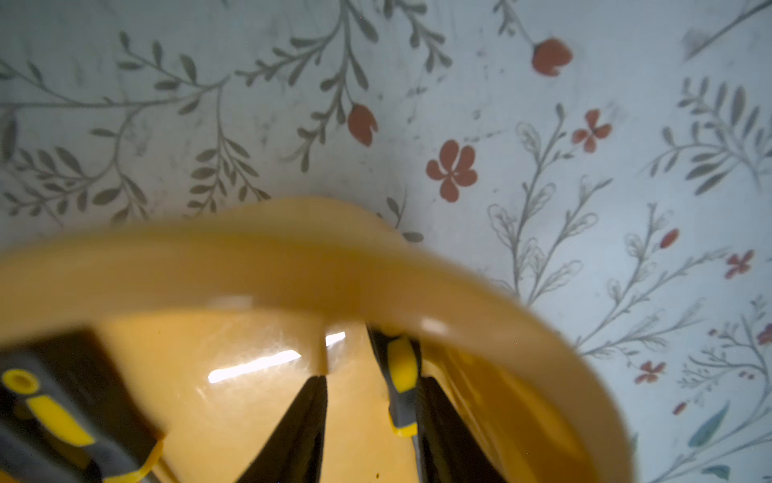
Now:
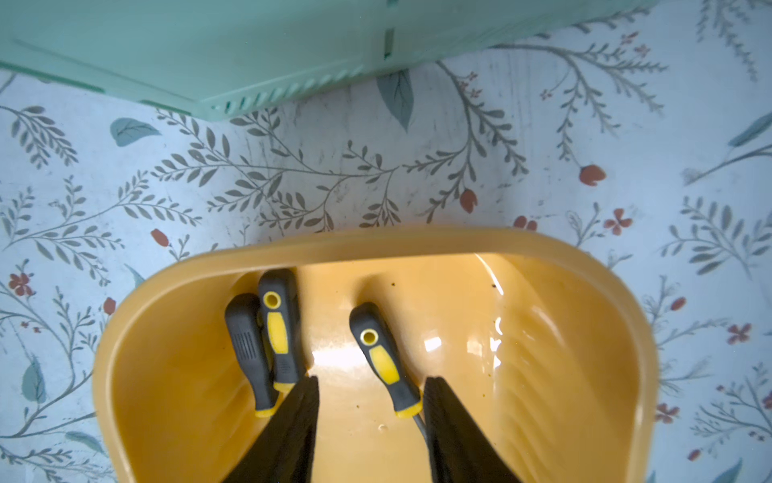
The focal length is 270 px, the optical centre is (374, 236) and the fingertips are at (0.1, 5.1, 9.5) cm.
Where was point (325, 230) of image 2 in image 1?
[133, 207]
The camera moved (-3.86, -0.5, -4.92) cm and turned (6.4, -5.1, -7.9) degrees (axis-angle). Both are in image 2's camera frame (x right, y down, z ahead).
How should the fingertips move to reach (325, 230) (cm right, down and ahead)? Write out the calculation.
Same point in image 1: (133, 207)
Lens distortion: small
Corrected for the turn = (133, 207) rotated by (-6.4, 5.1, 7.9) degrees = (179, 210)
Parallax in x = 179 - 325 = -146 px
Pixels from centre = 179 - 374 = -195 px
Depth = (focal length * move right - pixels from centre * move ahead) / parallax = (270 * (-3.86) - (-195) * (-4.92)) / (-146) = (-1042.2 - 959.4) / (-146) = -2001.6 / (-146) = 13.7 cm
Right of the camera = (x - centre x) * depth / focal length = (325 - 374) * 13.7 / 270 = -2.5 cm
Down from the camera = (y - centre y) * depth / focal length = (230 - 236) * 13.7 / 270 = -0.3 cm
From the fingertips = (right, down, depth) - fingertips = (-2.5, -0.3, 13.7) - (0.1, 5.1, 9.5) = (-2.6, -5.4, 4.2) cm
If I closed now, would that point be between the fingertips? no
